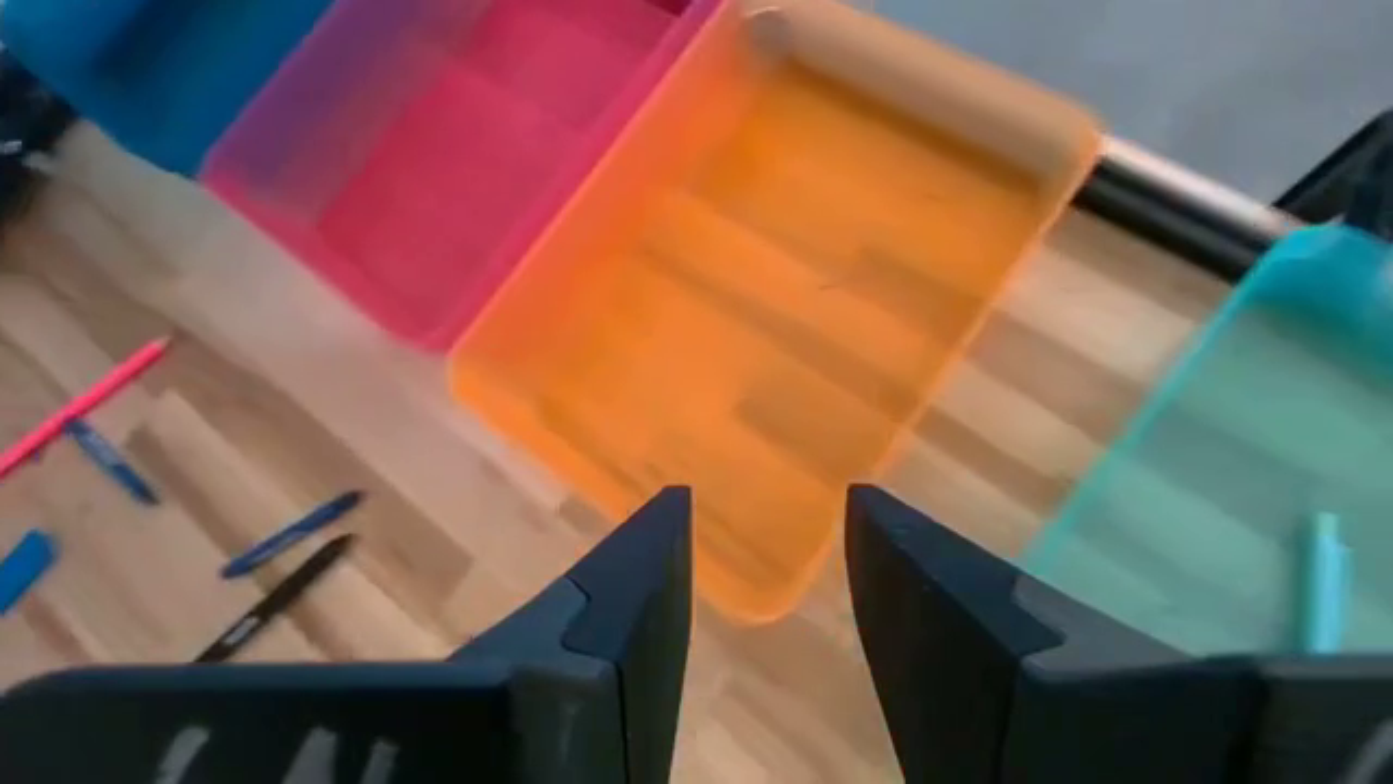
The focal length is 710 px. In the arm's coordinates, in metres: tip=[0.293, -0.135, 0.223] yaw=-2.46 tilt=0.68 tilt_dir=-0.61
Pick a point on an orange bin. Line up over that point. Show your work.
Orange bin: at (719, 336)
Going straight down, the gripper lands at: (844, 576)
Error right in the image ~ -0.058 m
Error up in the image ~ 0.122 m
Image right, in the arm's axes = (cos(yaw), sin(yaw)) = (cos(-2.46), sin(-2.46)) = (-0.777, -0.630)
Image up, in the arm's axes = (-sin(yaw), cos(yaw)) = (0.630, -0.777)
Move = error right * image right + error up * image up = -0.058 * (-0.777, -0.630) + 0.122 * (0.630, -0.777) = (0.122, -0.058) m
New position = tip + move = (0.293, -0.135) + (0.122, -0.058) = (0.415, -0.193) m
Length of the move = sqrt(0.122**2 + (-0.058)**2) = 0.135 m
Lined up before moving (within 0.02 m)? 0.135 >= 0.02, so no
